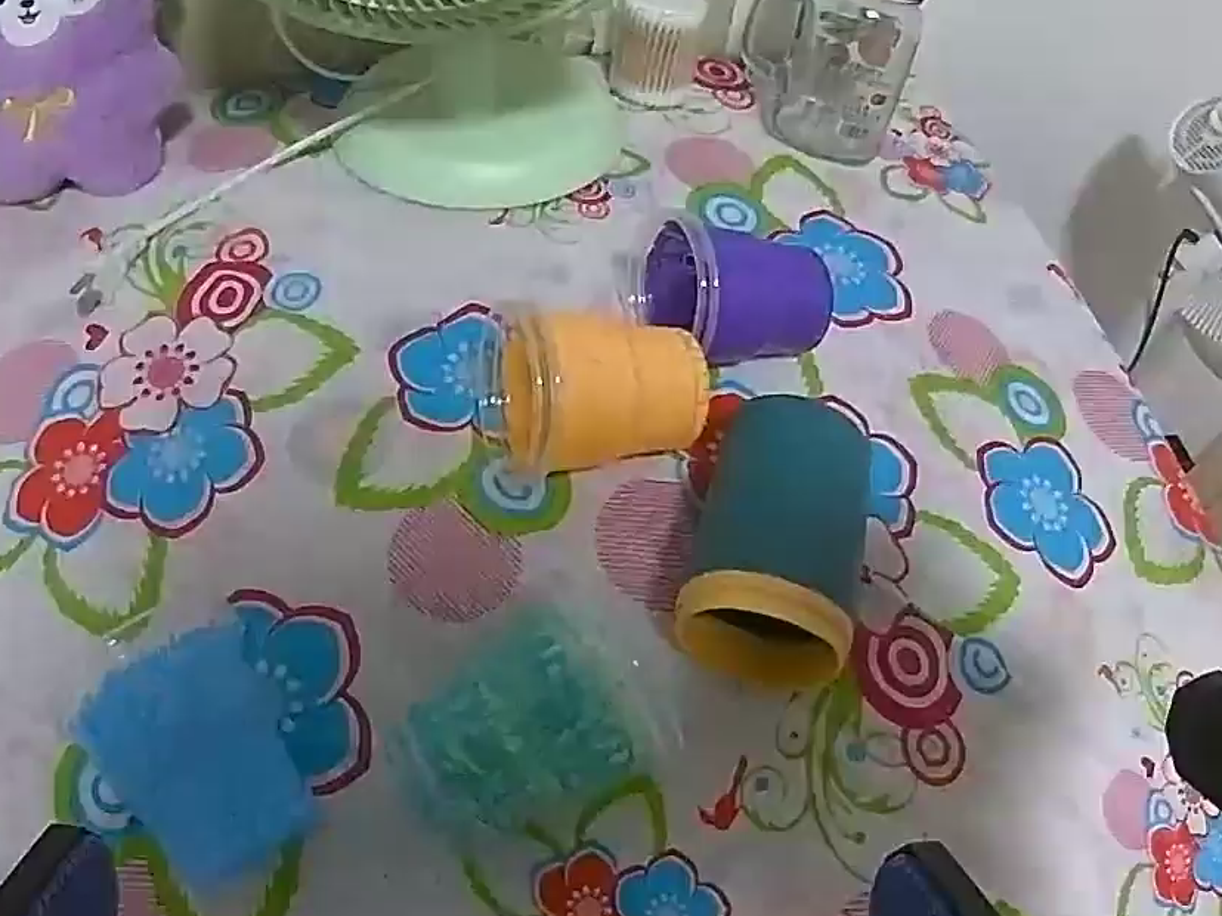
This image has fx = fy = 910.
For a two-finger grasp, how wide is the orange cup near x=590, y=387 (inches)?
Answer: About 2.5 in, judging by the image.
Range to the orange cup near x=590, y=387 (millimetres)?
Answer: 333 mm from the camera.
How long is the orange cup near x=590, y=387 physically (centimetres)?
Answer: Around 9.2 cm, longest side.
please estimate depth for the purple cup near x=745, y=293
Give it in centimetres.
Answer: The depth is 37.2 cm.
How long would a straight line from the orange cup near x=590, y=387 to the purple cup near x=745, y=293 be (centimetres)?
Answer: The distance is about 9.9 cm.
